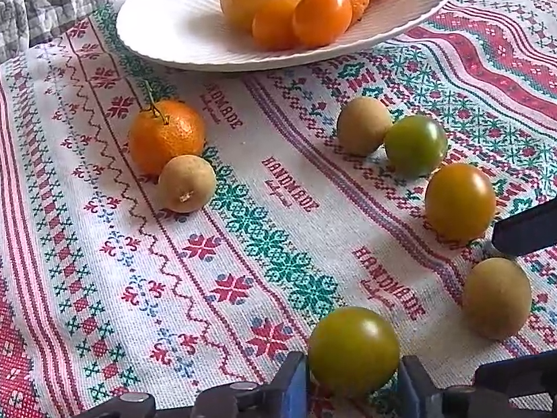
1. What's the distance to the white ribbed plate from the camera position, in inches? Tell me briefly.
Estimated at 11.2 inches.
2. Find the true width of the green tomato at <353, 352>. Give it in inches. Tell me briefly.
Maybe 1.1 inches.
3. Next: the green tomato at <353, 352> or the orange fruit at <166, 130>, which is closer to the camera? Answer in a sentence.
The nearer one is the green tomato.
